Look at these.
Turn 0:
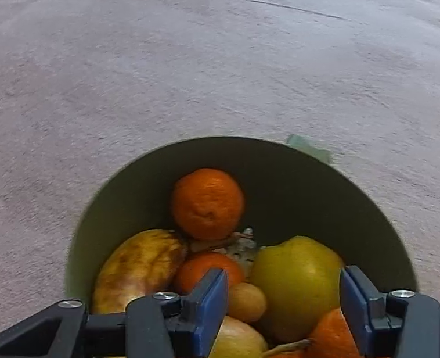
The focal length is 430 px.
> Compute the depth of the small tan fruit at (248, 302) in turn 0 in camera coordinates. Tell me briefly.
The depth is 23.6 centimeters.
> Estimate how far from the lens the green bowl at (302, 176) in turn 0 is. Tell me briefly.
27.6 centimeters from the camera.
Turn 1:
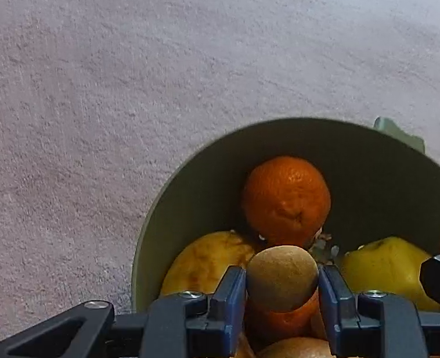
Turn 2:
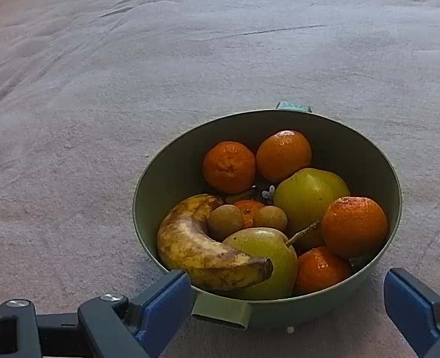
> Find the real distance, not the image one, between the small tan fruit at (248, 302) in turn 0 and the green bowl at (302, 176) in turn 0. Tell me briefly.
It's about 9.0 centimeters.
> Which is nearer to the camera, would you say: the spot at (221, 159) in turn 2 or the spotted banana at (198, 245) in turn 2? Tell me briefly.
Closer: the spotted banana at (198, 245) in turn 2
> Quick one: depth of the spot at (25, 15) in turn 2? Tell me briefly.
Maybe 101.1 centimeters.
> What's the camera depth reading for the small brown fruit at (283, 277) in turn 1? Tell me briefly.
Somewhere near 14.4 centimeters.
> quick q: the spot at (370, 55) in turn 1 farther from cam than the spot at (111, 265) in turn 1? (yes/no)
yes
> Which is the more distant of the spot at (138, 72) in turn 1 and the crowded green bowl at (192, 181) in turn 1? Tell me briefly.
The spot at (138, 72) in turn 1 is further.
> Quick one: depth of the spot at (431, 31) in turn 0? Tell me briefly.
Somewhere near 64.9 centimeters.
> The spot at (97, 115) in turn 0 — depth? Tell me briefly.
It's roughly 36.6 centimeters from the lens.
